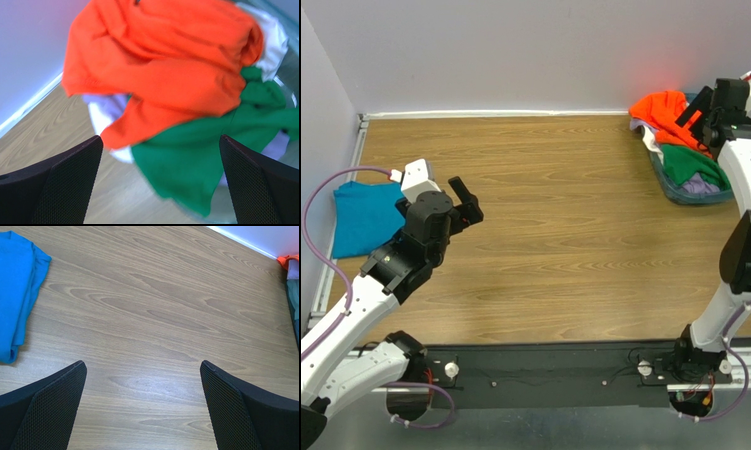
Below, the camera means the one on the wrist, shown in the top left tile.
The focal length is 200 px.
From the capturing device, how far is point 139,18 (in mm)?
255

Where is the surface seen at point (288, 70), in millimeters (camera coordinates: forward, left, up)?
(282, -205, 62)

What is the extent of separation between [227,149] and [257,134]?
0.358 ft

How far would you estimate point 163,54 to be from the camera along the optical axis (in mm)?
255

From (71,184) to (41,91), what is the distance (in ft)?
1.353

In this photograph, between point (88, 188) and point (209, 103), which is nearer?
point (88, 188)

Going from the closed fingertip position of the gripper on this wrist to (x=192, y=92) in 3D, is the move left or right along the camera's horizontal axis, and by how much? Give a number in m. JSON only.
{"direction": "right", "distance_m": 0.037}

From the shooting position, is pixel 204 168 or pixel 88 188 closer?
pixel 88 188

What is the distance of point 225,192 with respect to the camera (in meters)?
0.305

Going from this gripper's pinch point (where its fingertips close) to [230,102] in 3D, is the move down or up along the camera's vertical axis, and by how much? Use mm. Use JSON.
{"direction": "up", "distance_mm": 31}

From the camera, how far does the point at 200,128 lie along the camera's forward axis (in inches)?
8.33

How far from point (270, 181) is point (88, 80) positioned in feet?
0.855

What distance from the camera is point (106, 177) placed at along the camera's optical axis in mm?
387

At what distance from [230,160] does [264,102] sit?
5.89 inches

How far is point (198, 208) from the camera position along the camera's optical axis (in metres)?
0.219

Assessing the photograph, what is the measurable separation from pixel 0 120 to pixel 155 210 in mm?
403

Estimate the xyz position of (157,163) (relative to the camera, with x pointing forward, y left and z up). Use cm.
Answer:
(23.6, -0.9, -6.0)

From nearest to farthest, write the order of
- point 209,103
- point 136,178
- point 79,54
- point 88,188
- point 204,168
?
point 88,188 < point 209,103 < point 204,168 < point 79,54 < point 136,178

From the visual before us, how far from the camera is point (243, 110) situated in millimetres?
217

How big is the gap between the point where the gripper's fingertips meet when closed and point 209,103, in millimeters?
84

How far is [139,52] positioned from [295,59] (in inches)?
8.99

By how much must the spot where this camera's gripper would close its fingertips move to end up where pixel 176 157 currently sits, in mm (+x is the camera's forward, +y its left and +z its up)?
(84, -23, -32)

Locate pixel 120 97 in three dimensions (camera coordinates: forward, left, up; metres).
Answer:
(0.283, 0.040, 0.019)

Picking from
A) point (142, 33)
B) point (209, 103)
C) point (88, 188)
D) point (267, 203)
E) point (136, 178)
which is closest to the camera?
point (267, 203)

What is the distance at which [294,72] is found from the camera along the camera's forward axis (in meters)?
0.279

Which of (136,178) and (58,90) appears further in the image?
(58,90)

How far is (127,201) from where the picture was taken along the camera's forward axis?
0.367 m
